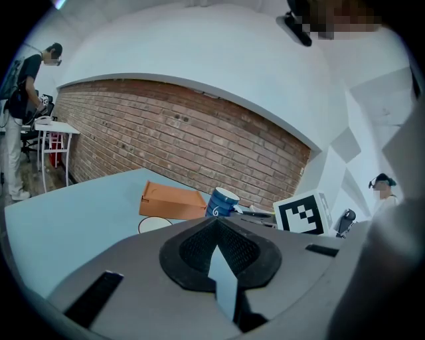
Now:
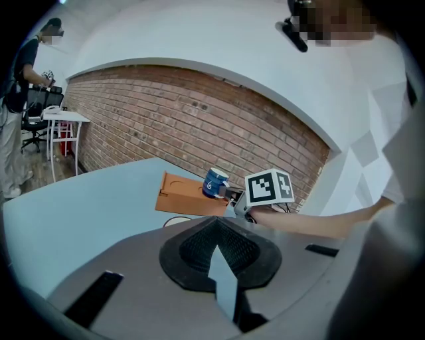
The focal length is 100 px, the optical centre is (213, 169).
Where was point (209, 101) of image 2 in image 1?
[190, 113]
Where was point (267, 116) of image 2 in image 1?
[245, 124]
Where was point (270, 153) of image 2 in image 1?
[250, 158]
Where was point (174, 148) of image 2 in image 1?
[159, 158]
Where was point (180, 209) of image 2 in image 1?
[162, 213]
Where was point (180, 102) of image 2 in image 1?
[164, 115]
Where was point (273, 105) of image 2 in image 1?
[250, 114]
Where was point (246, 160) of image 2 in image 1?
[226, 166]
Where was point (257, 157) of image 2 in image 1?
[238, 162]
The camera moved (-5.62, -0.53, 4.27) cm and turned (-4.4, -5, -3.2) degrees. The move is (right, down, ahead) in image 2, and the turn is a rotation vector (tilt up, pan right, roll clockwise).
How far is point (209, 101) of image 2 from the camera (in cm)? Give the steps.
In image 1: (190, 113)
Lens distortion: too large to triangulate
Depth ≈ 57.3 cm
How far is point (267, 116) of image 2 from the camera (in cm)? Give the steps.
In image 1: (245, 124)
Lens distortion: too large to triangulate
Depth ≈ 56.5 cm
